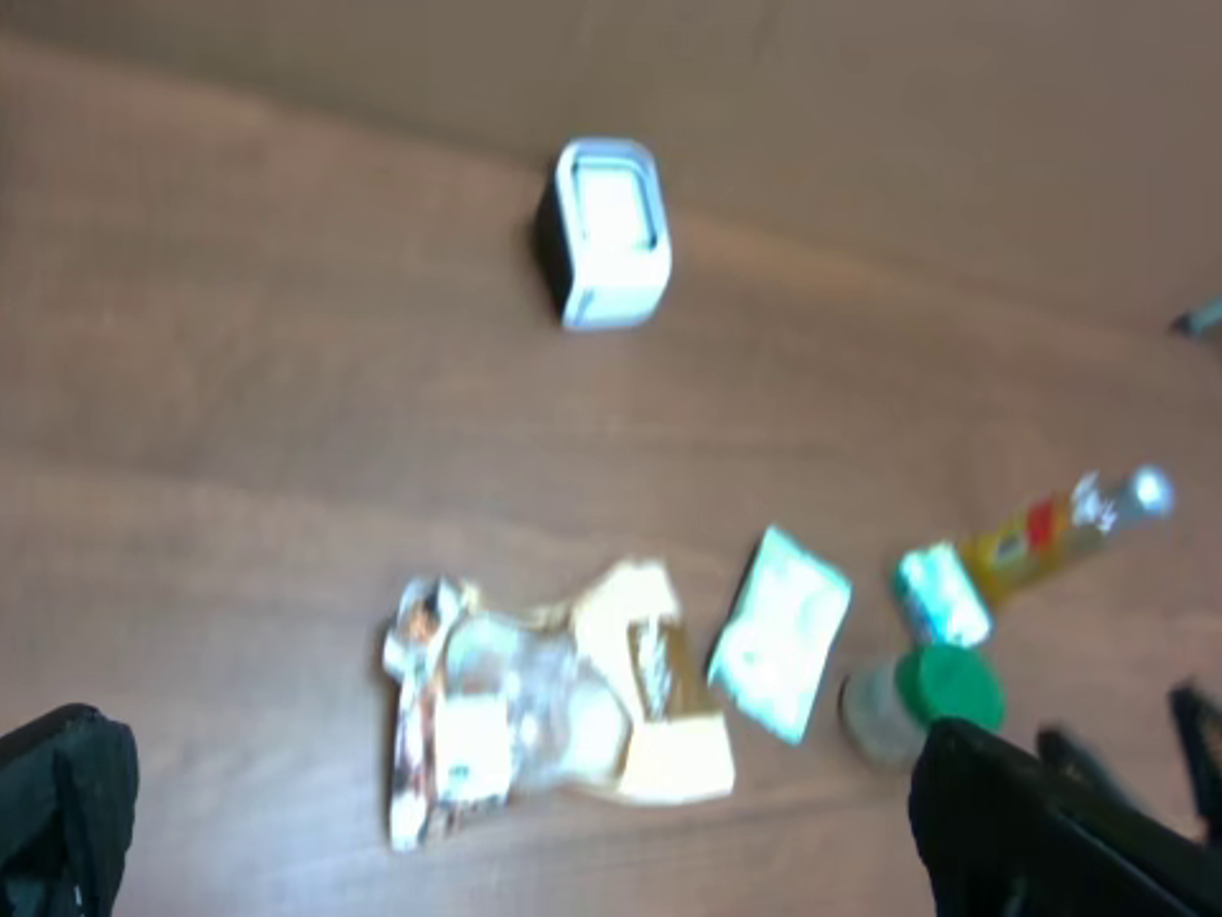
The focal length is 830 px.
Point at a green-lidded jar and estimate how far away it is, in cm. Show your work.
Position in the image: (930, 686)
Edges: (851, 733), (991, 671)
Apparent size = sqrt((991 - 851)^2 + (733 - 671)^2) = 153 px
Physical size ≈ 10.1 cm
Depth = focal length * physical size / apparent size = 830 * 10.1 / 153 = 54.8 cm
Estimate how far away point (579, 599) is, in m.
0.561
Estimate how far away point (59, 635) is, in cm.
46.5
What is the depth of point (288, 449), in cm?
56.2
